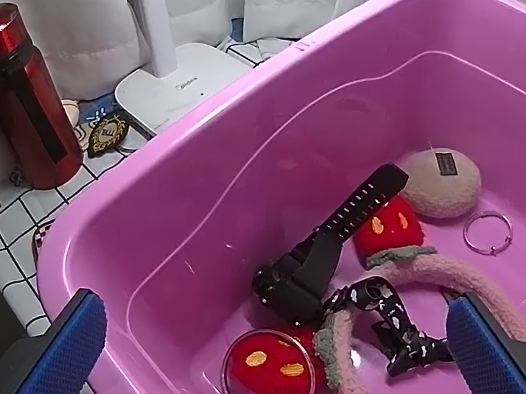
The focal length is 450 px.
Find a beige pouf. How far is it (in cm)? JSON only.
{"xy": [442, 185], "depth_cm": 37.0}
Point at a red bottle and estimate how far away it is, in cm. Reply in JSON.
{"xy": [20, 96], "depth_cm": 33.1}
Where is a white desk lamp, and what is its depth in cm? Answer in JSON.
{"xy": [175, 90], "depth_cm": 48.0}
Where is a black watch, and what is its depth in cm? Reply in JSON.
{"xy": [328, 245], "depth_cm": 30.5}
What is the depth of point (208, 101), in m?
0.218
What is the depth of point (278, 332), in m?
0.294
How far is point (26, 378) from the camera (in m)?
0.071
